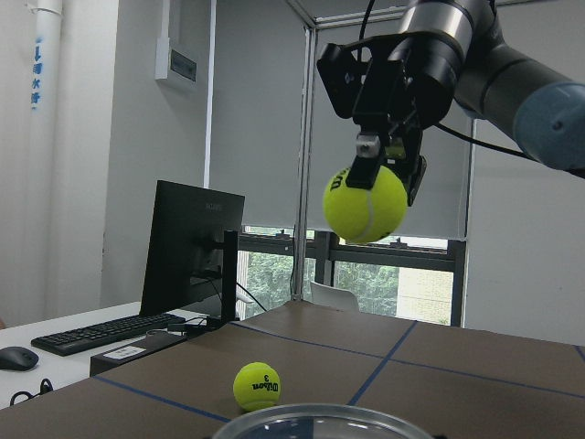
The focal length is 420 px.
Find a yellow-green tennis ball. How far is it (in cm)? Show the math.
Pixel: (362, 215)
Endpoints: (324, 207), (406, 203)
Apparent span = √((406 − 324)² + (207 − 203)²) = 82 px
Real span ≈ 6.6 cm
Depth = focal length × real span ÷ apparent span = 420 × 6.6 ÷ 82 = 33.8 cm
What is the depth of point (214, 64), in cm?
293.3
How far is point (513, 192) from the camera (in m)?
2.18
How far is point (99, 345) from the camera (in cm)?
113.6
